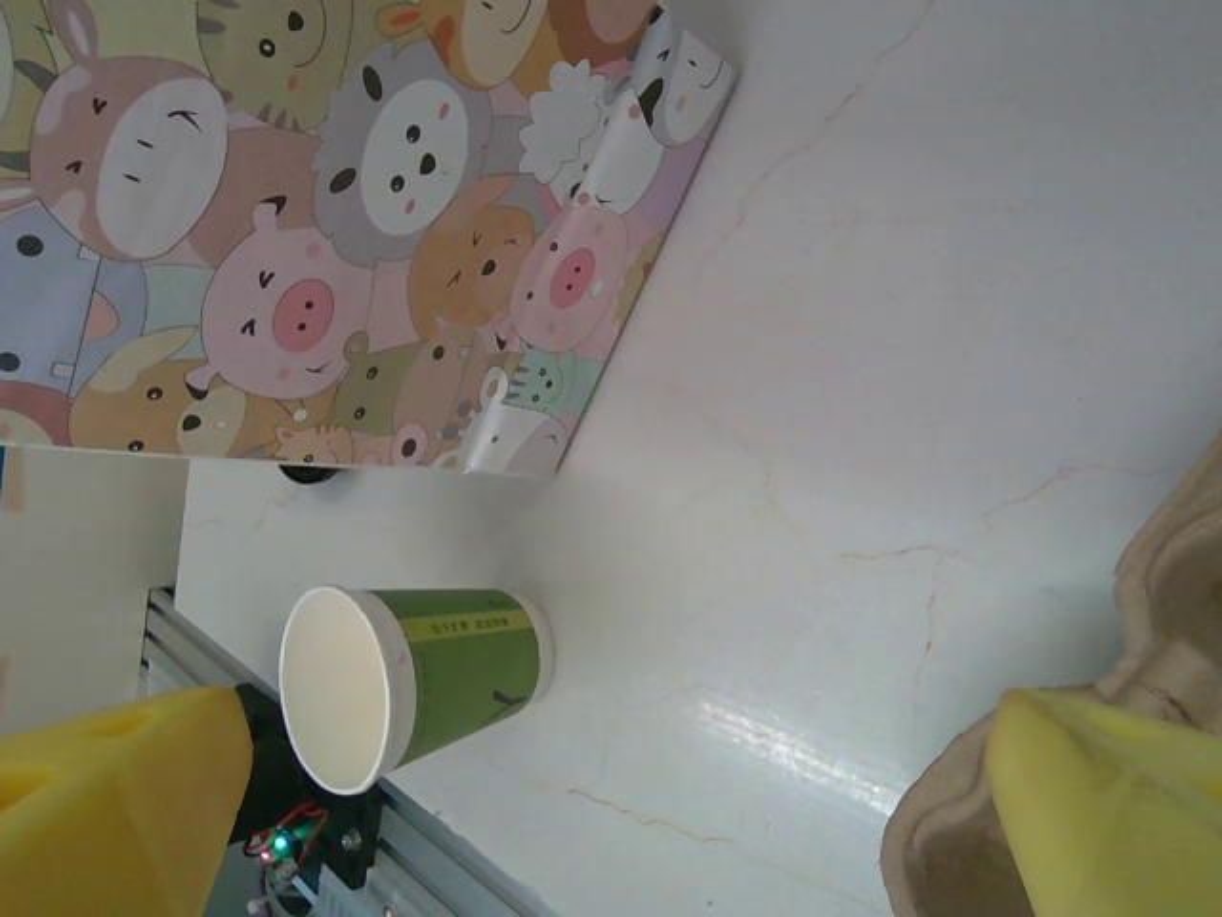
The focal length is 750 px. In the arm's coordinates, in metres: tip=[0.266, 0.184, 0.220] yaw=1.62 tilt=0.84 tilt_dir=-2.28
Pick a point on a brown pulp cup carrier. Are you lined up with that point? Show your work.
Brown pulp cup carrier: at (1169, 612)
Where the gripper would land if lowered vertically: (1000, 592)
Error right in the image: about 0.048 m
Error up in the image: about 0.002 m
Image right, in the arm's axes = (cos(yaw), sin(yaw)) = (cos(1.62), sin(1.62)) = (-0.049, 0.999)
Image up, in the arm's axes = (-sin(yaw), cos(yaw)) = (-0.999, -0.049)
Move = error right * image right + error up * image up = 0.048 * (-0.049, 0.999) + 0.002 * (-0.999, -0.049) = (-0.004, 0.048) m
Target = tip + move = (0.266, 0.184) + (-0.004, 0.048) = (0.262, 0.232) m
Length of the move = sqrt((-0.004)^2 + 0.048^2) = 0.048 m
Lined up (within 0.02 m)? 0.048 >= 0.02, so no
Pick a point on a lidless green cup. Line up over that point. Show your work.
Lidless green cup: at (449, 660)
Where the gripper would land if lowered vertically: (1000, 592)
Error right in the image: about -0.203 m
Error up in the image: about -0.038 m
Image right, in the arm's axes = (cos(yaw), sin(yaw)) = (cos(1.62), sin(1.62)) = (-0.049, 0.999)
Image up, in the arm's axes = (-sin(yaw), cos(yaw)) = (-0.999, -0.049)
Move = error right * image right + error up * image up = -0.203 * (-0.049, 0.999) + (-0.038) * (-0.999, -0.049) = (0.048, -0.201) m
Target = tip + move = (0.266, 0.184) + (0.048, -0.201) = (0.314, -0.017) m
Length of the move = sqrt(0.048^2 + (-0.201)^2) = 0.207 m
Already lined up (within 0.02 m)? 0.207 >= 0.02, so no
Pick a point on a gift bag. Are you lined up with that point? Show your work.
Gift bag: at (346, 230)
Where the gripper would land if lowered vertically: (1000, 592)
Error right in the image: about -0.154 m
Error up in the image: about 0.117 m
Image right, in the arm's axes = (cos(yaw), sin(yaw)) = (cos(1.62), sin(1.62)) = (-0.049, 0.999)
Image up, in the arm's axes = (-sin(yaw), cos(yaw)) = (-0.999, -0.049)
Move = error right * image right + error up * image up = -0.154 * (-0.049, 0.999) + 0.117 * (-0.999, -0.049) = (-0.109, -0.160) m
Target = tip + move = (0.266, 0.184) + (-0.109, -0.160) = (0.157, 0.024) m
Length of the move = sqrt((-0.109)^2 + (-0.160)^2) = 0.194 m
Lined up (within 0.02 m)? 0.194 >= 0.02, so no
